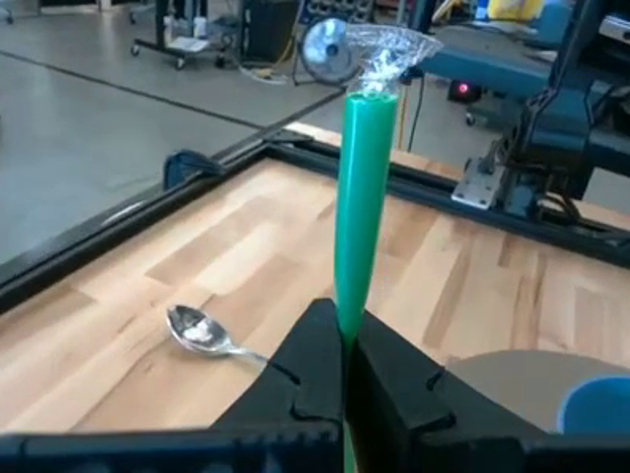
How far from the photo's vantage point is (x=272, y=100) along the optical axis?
388.4cm

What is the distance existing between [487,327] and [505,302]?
56 millimetres

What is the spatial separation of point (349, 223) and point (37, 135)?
3.21 m

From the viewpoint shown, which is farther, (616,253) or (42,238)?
(42,238)

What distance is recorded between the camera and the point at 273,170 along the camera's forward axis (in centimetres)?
74.6

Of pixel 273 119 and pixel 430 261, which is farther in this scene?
pixel 273 119

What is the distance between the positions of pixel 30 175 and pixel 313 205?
226.9 cm

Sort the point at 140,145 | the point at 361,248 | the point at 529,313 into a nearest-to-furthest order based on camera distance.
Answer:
the point at 361,248 → the point at 529,313 → the point at 140,145

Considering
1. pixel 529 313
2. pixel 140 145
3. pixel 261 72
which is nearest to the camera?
pixel 529 313

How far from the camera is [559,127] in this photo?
60.3 centimetres

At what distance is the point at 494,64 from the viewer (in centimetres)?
95.3

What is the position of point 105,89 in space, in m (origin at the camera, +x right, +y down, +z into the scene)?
(-1.503, -1.053, 3.623)

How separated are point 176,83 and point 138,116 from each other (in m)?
0.81

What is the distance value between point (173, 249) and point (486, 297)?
0.33 metres

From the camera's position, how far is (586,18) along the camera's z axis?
26.6 centimetres

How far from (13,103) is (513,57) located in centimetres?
322.7

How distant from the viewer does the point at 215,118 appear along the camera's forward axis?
343.6 cm

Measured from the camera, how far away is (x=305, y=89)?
4230 mm

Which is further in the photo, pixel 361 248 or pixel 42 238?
pixel 42 238

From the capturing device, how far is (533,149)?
620 mm

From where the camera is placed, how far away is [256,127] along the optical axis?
3360mm

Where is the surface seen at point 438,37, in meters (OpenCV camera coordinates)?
(0.258, -0.416, 1.077)

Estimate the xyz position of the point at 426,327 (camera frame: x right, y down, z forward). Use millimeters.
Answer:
(104, 86, 488)
